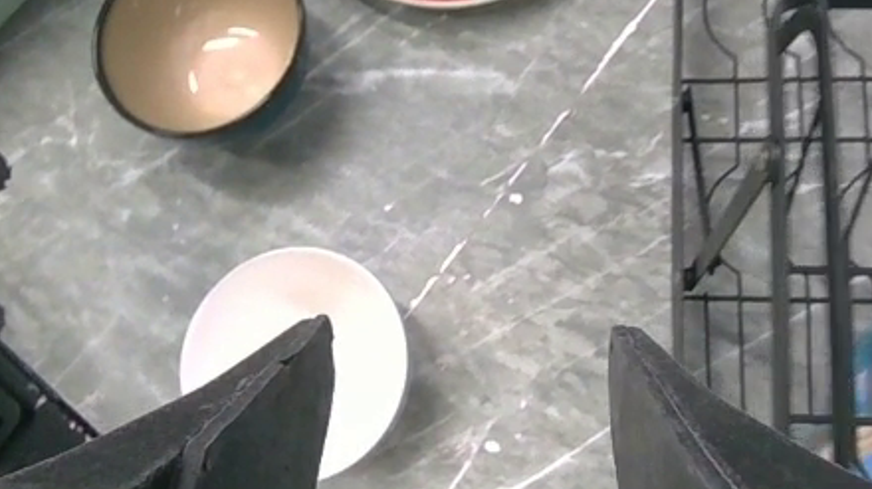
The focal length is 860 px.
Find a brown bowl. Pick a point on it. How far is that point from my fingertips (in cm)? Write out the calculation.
Where the fingertips would meet: pixel (465, 338), depth ~ 14.9 cm
Brown bowl: pixel (201, 16), depth ~ 52.4 cm
Forward = object depth - fingertip depth = 52.4 - 14.9 = 37.5 cm
Right of the fingertips ~ -17.6 cm
Down from the fingertips ~ -14.9 cm
Straight-line distance = sqrt(forward**2 + right**2 + down**2) = sqrt(37.5**2 + (-17.6)**2 + (-14.9)**2) = 44.0 cm
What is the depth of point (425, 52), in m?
0.54
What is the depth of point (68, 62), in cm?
56.1
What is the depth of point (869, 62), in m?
0.51
